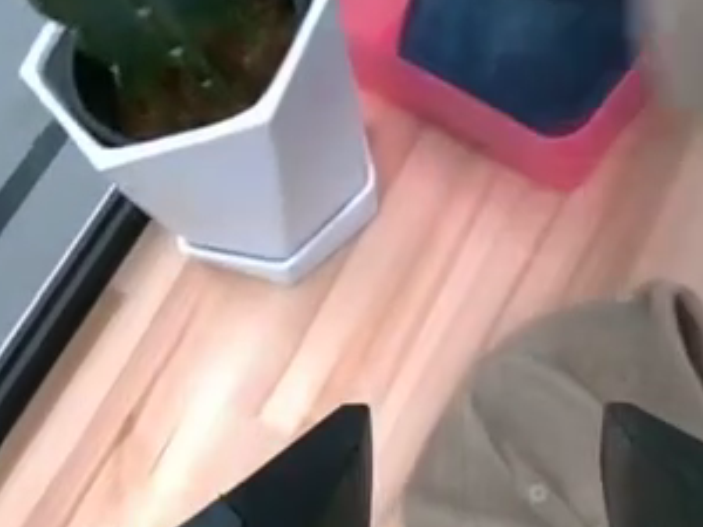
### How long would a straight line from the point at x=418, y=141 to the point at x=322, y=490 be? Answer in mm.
approx. 394 millimetres

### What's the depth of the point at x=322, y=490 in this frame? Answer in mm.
approx. 76 millimetres

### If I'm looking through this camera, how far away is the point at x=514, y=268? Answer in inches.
approx. 16.0 inches

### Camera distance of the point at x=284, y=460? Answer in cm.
approx. 8.5 centimetres

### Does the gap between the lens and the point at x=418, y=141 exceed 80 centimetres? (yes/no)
no

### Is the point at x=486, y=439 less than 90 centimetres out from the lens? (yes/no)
yes

